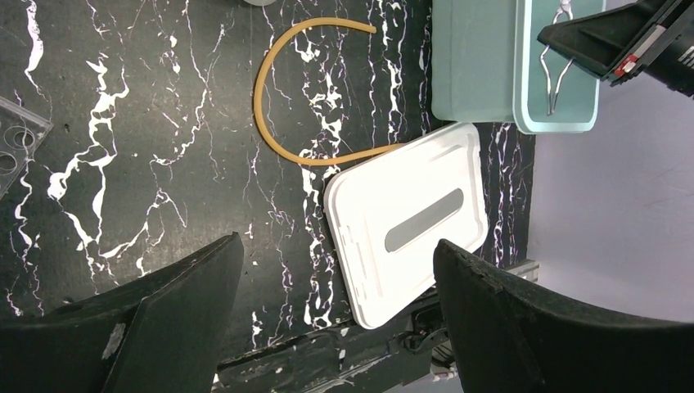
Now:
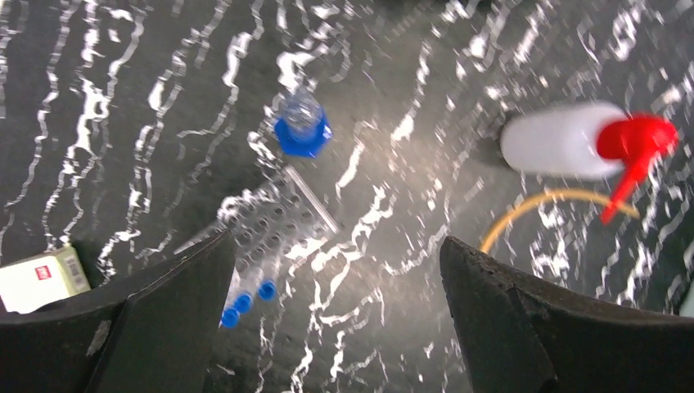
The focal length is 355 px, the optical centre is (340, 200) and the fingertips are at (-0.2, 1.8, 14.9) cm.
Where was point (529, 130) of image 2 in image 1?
out of view
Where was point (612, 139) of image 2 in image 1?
out of view
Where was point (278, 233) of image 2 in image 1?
out of view
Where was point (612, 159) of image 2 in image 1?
out of view
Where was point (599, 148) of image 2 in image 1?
out of view
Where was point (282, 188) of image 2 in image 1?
out of view
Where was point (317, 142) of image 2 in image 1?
out of view
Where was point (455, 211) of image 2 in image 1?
[208, 68]
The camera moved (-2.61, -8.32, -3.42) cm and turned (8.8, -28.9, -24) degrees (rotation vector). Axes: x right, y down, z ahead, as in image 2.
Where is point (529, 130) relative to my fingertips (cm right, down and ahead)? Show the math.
Same point in image 1: out of view, so can't triangulate
Depth by eye ≈ 32.4 cm
Right of the camera ≈ 17.4 cm
Down from the camera ≈ -6.4 cm
Offset = (right, down, depth) - fingertips = (17.4, -6.4, 32.4) - (-0.2, 1.8, 14.9) = (17.6, -8.2, 17.5) cm
Between the fingers? no
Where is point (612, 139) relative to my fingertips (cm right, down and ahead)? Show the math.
Same point in image 1: out of view, so can't triangulate
Depth by eye ≈ 24.5 cm
Right of the camera ≈ 19.1 cm
Down from the camera ≈ -4.2 cm
Offset = (right, down, depth) - fingertips = (19.1, -4.2, 24.5) - (-0.2, 1.8, 14.9) = (19.3, -6.0, 9.6) cm
Between the fingers? no
